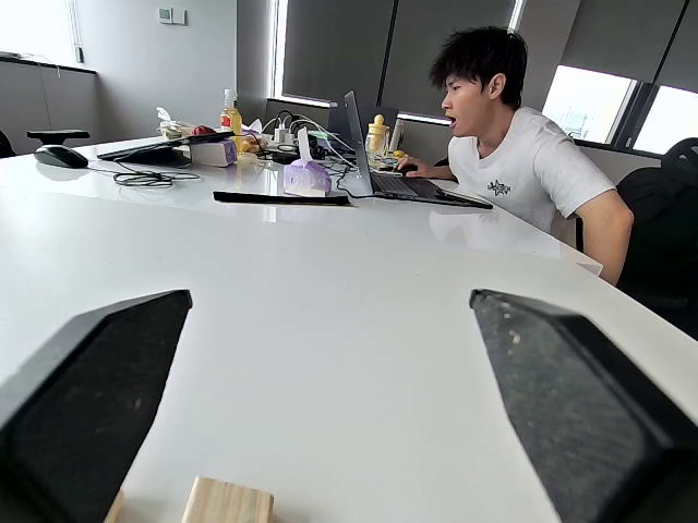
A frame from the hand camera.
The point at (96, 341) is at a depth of 6.1 centimeters.
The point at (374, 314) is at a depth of 31.8 centimeters.
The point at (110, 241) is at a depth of 38.1 centimeters.
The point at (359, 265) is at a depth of 41.5 centimeters.
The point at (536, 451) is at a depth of 6.7 centimeters.
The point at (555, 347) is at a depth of 6.1 centimeters.
